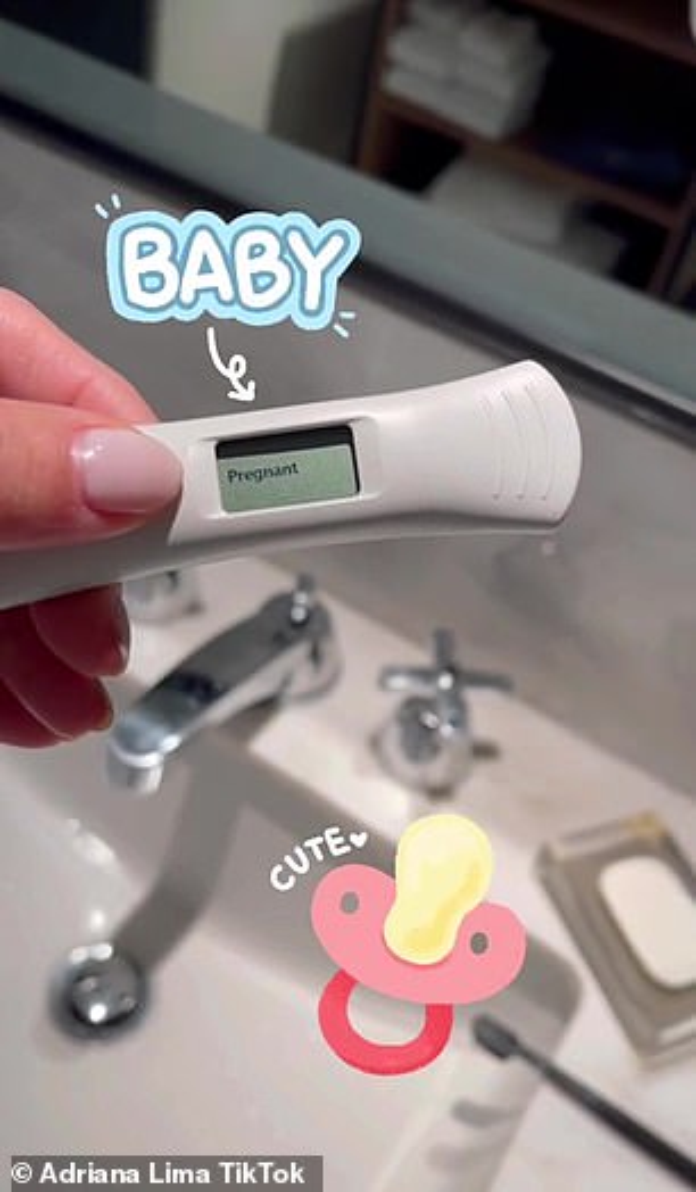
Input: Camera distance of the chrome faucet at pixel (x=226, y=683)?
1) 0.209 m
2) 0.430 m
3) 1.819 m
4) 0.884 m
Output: 4) 0.884 m
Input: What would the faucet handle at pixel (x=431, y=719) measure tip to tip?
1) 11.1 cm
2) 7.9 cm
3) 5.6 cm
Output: 2) 7.9 cm
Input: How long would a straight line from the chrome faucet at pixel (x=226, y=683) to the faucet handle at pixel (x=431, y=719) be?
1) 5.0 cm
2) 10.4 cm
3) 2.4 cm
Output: 2) 10.4 cm
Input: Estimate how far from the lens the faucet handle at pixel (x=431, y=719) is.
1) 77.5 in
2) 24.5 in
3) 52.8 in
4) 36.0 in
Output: 4) 36.0 in
